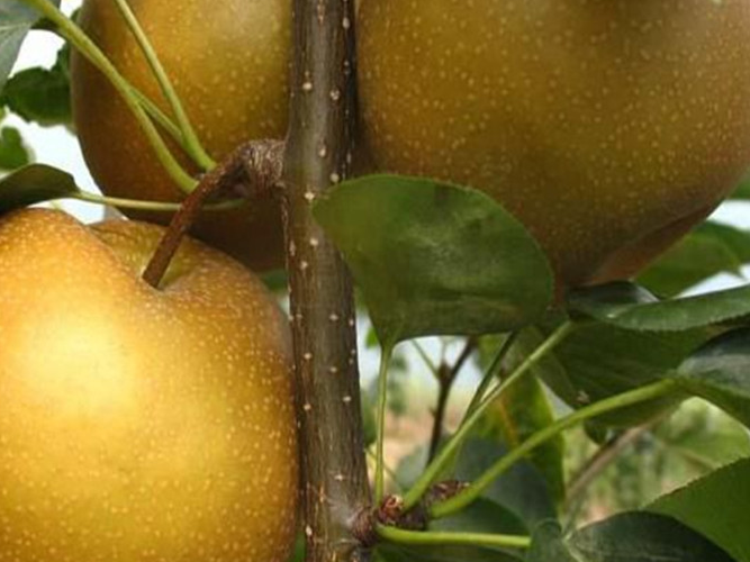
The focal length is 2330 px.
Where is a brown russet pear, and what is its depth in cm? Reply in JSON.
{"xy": [565, 60], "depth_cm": 48.1}
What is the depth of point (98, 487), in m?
0.471
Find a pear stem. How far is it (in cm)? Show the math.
Position in the image: (219, 183)
Edge pixels: (143, 272), (278, 141)
Span in the image = sqrt((278 - 143)^2 + (272 - 141)^2) = 188 px
True span: about 4.1 cm
Distance = focal length * true span / span in the image = 2330 * 4.1 / 188 = 50.8 cm
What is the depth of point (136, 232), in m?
0.525
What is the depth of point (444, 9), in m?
0.491
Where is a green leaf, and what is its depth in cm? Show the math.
Position in the image: (434, 257)
Edge pixels: (315, 206), (547, 305)
Span in the image = sqrt((547 - 315)^2 + (305 - 206)^2) = 252 px
True span: about 5.2 cm
Distance = focal length * true span / span in the image = 2330 * 5.2 / 252 = 48.1 cm
